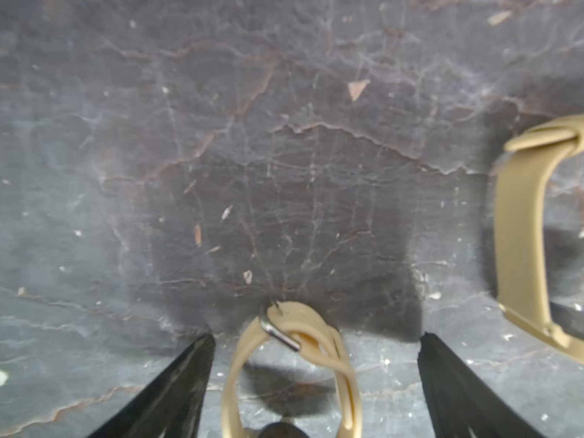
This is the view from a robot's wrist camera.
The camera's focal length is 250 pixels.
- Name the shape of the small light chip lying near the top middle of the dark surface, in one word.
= Triangle
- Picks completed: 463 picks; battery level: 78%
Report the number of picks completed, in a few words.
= 463 picks
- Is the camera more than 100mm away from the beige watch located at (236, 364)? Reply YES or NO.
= NO
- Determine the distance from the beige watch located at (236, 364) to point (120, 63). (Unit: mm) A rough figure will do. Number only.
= 91
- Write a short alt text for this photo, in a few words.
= Tan straps on a dark, veined surface
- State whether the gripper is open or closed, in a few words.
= The gripper is open.
